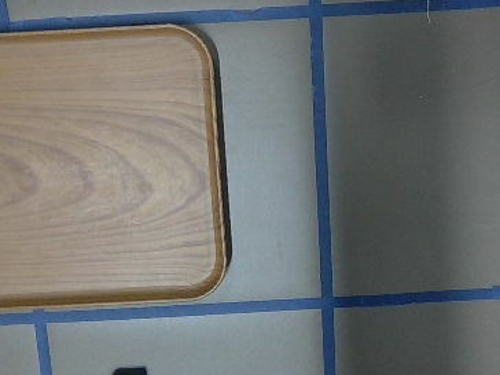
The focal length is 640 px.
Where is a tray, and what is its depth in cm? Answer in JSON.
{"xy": [30, 169], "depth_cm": 51.3}
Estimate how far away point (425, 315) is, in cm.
53.7
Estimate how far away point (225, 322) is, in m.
0.54
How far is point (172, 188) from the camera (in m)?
0.52
